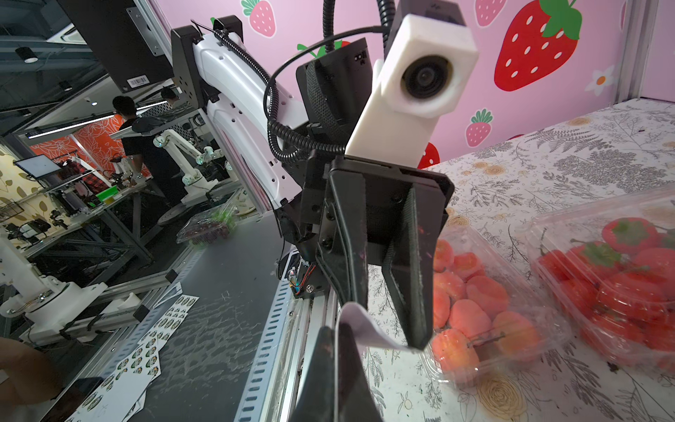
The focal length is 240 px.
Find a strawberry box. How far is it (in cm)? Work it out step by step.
Location: (601, 248)
Opposite edges: (597, 201), (597, 351)
Span in the image = 351 - 201 = 150 px
Real span ≈ 15.3 cm
Distance from the camera = focal length * real span / span in the image = 240 * 15.3 / 150 = 24.5 cm
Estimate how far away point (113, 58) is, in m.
0.64
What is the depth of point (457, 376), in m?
0.23
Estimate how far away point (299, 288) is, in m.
0.44
